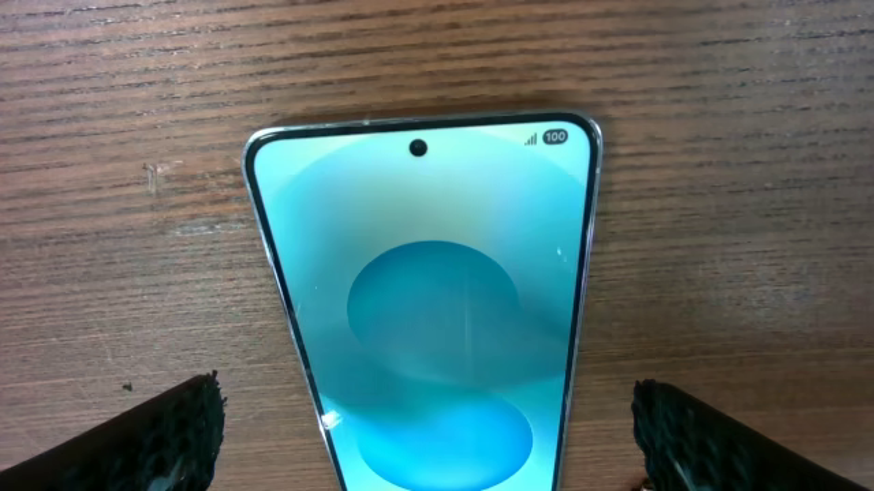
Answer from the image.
In the end effector's own frame, reaching the phone located at (x=426, y=213) takes a move of 0 cm to the left, 4 cm up and 2 cm forward.
